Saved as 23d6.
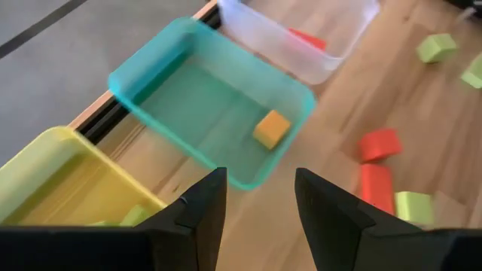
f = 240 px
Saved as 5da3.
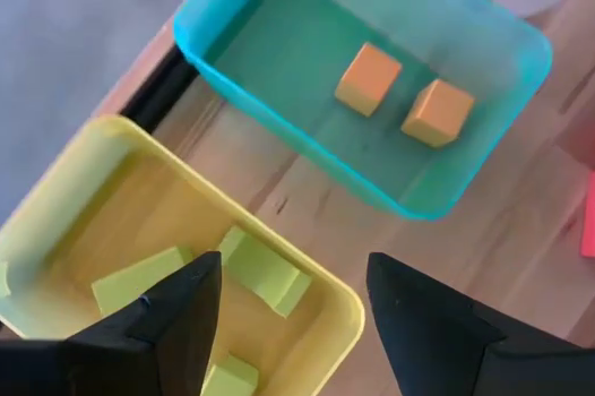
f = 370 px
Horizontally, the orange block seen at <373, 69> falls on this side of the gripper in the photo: right
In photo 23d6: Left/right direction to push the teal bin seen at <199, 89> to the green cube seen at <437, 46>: right.
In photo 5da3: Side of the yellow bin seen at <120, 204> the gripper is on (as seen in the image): right
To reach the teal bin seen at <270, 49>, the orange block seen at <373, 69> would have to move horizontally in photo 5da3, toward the left.
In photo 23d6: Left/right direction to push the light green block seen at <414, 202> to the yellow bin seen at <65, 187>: left.
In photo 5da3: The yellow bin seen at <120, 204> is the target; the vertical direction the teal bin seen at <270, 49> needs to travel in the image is down.
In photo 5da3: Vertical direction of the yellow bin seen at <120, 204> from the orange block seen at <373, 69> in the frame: down
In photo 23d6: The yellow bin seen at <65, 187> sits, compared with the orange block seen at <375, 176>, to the left in the photo.
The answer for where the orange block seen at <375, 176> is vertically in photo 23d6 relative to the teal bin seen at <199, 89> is down.
